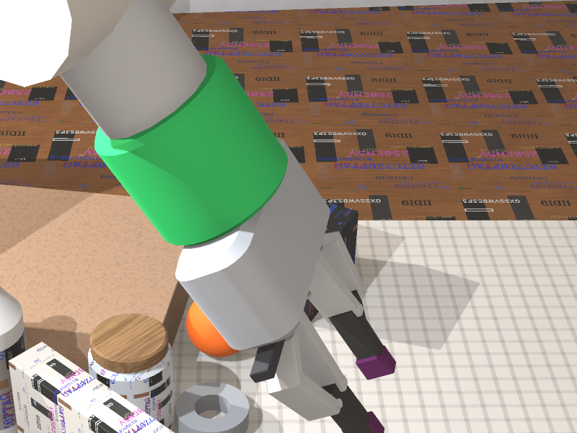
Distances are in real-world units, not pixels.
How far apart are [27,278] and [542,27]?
2.67 meters

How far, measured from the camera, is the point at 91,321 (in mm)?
1036

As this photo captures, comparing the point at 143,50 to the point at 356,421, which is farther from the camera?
the point at 356,421

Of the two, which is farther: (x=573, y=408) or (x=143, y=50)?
(x=573, y=408)

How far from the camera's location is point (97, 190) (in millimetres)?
2561

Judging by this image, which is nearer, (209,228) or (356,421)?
(209,228)

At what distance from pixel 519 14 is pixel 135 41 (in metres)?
3.23

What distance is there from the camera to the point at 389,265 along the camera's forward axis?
1.23 meters

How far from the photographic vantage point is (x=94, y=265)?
111.3 cm

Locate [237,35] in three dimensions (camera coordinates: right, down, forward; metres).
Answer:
(-0.152, -0.540, 3.333)

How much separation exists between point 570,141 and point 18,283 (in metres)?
2.02

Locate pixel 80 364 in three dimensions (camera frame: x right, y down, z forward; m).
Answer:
(-0.195, 0.139, 1.044)

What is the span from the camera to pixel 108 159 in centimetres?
49.6

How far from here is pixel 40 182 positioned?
8.476 feet

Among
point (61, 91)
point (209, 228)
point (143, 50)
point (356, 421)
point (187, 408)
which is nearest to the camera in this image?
point (143, 50)

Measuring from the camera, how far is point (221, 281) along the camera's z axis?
0.50m

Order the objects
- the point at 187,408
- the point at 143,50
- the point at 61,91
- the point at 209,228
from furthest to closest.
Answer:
the point at 61,91 > the point at 187,408 > the point at 209,228 > the point at 143,50

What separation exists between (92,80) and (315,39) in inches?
114.06

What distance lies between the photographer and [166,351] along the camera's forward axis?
951mm

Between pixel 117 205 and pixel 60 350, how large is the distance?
220mm

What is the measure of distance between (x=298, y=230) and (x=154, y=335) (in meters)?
0.44

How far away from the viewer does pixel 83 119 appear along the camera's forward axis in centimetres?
285.4

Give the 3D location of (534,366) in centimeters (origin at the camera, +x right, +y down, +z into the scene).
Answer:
(24.0, 14.6, 108.7)
